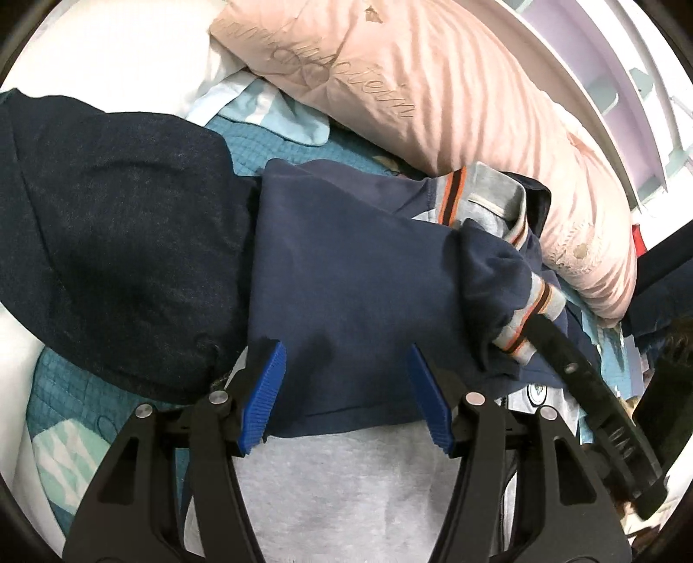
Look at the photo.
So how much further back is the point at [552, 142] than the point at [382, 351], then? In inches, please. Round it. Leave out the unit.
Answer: 2
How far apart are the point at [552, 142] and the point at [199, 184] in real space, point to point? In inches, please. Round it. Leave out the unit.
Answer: 14
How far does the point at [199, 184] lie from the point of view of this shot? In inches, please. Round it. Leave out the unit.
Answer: 5
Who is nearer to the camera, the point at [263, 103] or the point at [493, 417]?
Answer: point at [493, 417]
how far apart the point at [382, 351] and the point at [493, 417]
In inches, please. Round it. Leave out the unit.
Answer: 4
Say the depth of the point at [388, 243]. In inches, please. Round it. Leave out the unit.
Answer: 7
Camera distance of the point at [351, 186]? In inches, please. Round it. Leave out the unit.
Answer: 8
